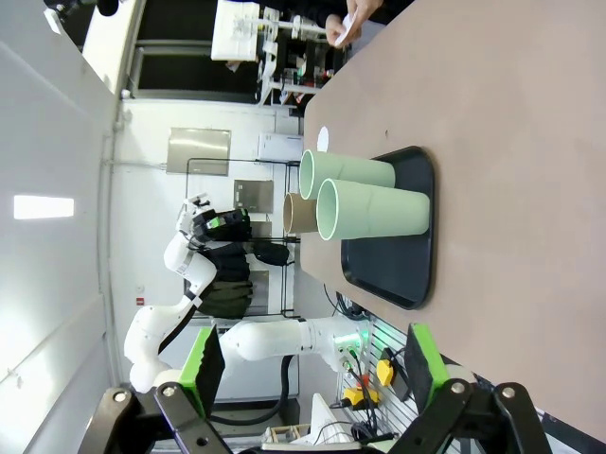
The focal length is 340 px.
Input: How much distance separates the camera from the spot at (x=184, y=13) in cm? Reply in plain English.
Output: Seen from the camera, the spot at (x=184, y=13) lies at a depth of 388 cm.
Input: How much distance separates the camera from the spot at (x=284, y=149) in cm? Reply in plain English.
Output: Seen from the camera, the spot at (x=284, y=149) lies at a depth of 427 cm.
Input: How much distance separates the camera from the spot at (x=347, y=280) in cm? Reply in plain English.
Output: Seen from the camera, the spot at (x=347, y=280) lies at a depth of 76 cm.
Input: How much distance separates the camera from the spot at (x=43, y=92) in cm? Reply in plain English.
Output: Seen from the camera, the spot at (x=43, y=92) lies at a depth of 186 cm.
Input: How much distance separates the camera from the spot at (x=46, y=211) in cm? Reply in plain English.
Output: Seen from the camera, the spot at (x=46, y=211) lies at a depth of 221 cm.
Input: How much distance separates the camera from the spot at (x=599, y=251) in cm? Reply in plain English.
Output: Seen from the camera, the spot at (x=599, y=251) lies at a depth of 23 cm.
